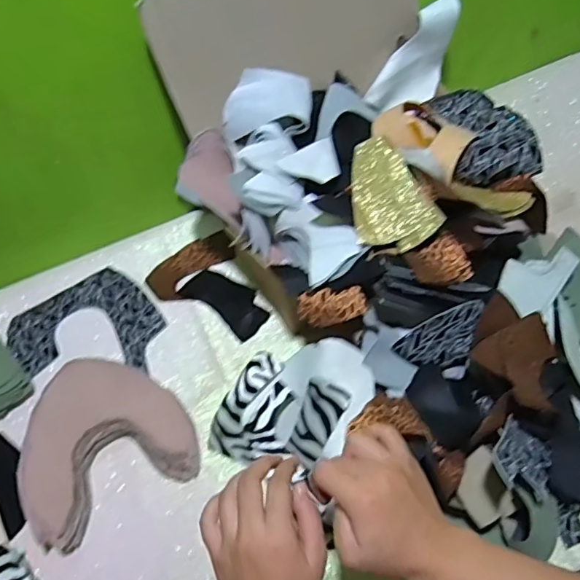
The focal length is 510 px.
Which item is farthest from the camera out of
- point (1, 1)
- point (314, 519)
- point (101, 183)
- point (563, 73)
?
point (563, 73)

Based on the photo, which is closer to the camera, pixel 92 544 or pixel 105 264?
pixel 92 544

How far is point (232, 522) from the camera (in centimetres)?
37.9

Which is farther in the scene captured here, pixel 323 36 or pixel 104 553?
pixel 323 36

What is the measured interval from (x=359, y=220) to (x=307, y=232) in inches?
2.43

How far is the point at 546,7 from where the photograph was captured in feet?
2.313

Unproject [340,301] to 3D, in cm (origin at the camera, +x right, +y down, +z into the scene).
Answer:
(5.1, 1.1, 50.2)

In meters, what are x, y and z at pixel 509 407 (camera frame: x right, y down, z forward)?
(0.201, 0.108, 0.450)

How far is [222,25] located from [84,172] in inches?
9.50

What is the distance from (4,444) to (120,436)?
0.443ft

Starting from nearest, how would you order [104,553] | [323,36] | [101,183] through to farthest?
[104,553] → [323,36] → [101,183]

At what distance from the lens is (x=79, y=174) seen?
63.6 cm

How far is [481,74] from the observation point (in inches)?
29.54

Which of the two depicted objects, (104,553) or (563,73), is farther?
(563,73)

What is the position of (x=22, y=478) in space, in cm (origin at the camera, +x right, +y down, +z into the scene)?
(-27.3, 19.4, 54.9)

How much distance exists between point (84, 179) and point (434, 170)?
0.416 m

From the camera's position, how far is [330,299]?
0.505 meters

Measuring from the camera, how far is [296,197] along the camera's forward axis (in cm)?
56.4

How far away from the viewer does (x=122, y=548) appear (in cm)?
53.7

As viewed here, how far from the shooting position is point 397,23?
0.605 metres

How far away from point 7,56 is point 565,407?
0.643 meters

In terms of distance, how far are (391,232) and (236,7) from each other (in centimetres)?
27.6

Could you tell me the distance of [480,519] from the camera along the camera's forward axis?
449 mm
